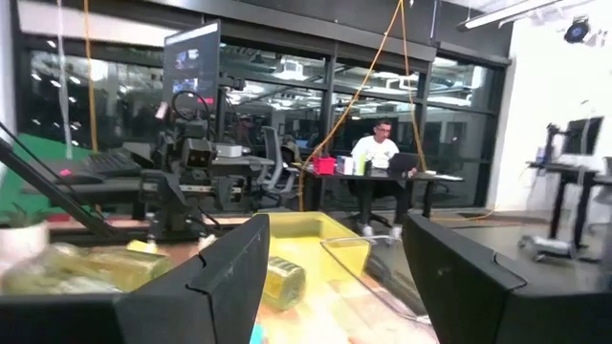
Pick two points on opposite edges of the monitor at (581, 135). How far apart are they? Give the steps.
Physical span ≈ 32.3 cm
Endpoints: (578, 154), (585, 118)
Span in pixels = √((585 - 578)² + (154 - 118)²) = 37 px
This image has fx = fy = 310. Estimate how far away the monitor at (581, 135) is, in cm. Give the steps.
Depth = focal length × physical span / span in pixels = 310 × 32.3 / 37 = 270.6 cm
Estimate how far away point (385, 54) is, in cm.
378.3
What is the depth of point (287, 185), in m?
3.56
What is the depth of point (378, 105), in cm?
395.2
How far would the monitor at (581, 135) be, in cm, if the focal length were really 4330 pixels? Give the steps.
Depth = focal length × physical span / span in pixels = 4330 × 32.3 / 37 = 3780.0 cm
